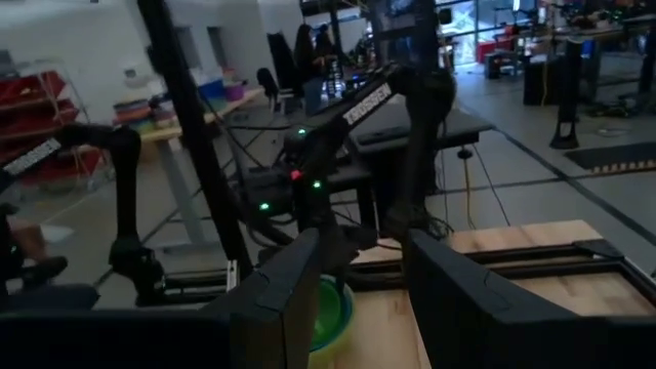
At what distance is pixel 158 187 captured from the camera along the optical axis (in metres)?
4.002

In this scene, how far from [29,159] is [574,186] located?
322.9cm

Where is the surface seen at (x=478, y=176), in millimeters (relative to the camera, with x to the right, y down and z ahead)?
(1363, -91, 3063)

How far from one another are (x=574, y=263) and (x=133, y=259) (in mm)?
905

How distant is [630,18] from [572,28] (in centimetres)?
54.8

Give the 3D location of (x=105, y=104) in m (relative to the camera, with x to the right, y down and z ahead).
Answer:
(-2.890, -1.061, 4.241)

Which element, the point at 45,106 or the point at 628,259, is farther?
the point at 45,106

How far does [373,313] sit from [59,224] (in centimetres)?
415.2

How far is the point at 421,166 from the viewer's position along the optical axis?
0.603 m

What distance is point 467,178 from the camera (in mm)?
3030

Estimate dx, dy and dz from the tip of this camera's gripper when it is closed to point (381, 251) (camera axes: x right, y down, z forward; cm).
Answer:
(11.0, 13.3, 67.2)

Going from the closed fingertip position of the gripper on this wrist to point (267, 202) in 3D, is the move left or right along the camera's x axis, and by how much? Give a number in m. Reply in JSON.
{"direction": "left", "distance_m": 0.097}

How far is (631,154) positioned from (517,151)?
2.991 feet

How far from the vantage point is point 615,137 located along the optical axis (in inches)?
131.53

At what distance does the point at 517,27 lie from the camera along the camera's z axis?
485.4 cm

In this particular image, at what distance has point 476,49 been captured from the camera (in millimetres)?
5048

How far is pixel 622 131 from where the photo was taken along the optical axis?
344.1 cm

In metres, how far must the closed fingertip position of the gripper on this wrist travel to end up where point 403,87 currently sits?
0.472

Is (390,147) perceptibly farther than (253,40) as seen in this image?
No

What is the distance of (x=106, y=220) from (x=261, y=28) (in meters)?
3.194

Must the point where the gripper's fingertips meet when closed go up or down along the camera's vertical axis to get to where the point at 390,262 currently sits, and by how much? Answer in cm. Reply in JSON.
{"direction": "down", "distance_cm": 14.9}

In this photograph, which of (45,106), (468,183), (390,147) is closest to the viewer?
(390,147)

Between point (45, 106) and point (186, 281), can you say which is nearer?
point (186, 281)

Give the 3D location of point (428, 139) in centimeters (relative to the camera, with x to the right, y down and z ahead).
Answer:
(17.4, -8.2, 58.7)

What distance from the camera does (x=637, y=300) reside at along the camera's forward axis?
1.845 feet

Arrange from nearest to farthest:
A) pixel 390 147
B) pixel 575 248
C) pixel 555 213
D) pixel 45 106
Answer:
pixel 575 248 → pixel 390 147 → pixel 555 213 → pixel 45 106

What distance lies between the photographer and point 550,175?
286.2 centimetres
